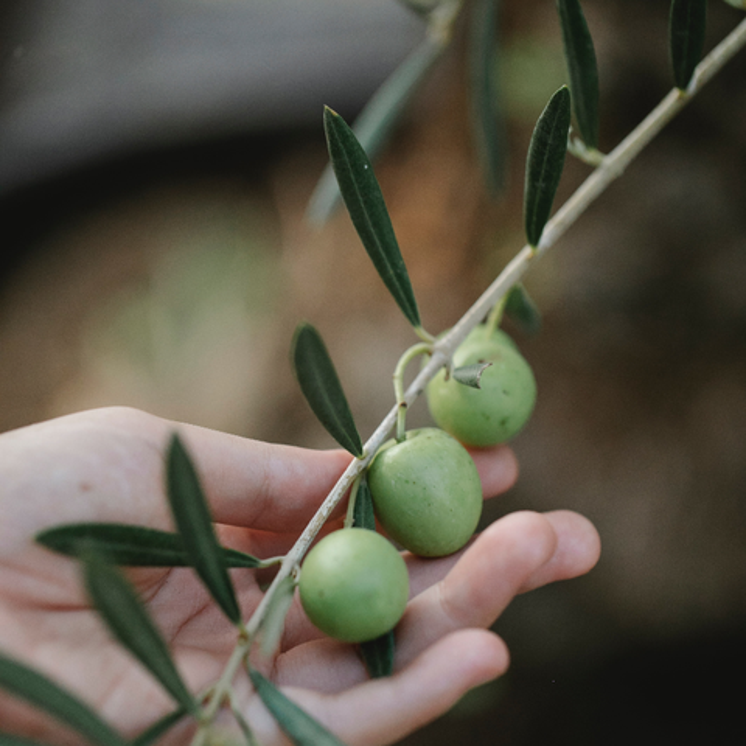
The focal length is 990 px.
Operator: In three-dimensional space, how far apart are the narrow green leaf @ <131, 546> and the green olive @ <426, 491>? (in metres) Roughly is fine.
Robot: Looks like 0.06 metres.
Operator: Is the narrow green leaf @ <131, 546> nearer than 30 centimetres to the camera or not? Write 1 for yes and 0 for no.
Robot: 1
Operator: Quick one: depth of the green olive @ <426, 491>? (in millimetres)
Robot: Maybe 194 millimetres.
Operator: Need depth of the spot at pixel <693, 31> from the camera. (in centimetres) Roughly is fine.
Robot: Looks like 20 centimetres.
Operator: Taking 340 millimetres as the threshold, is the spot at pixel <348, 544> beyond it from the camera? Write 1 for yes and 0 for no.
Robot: 0
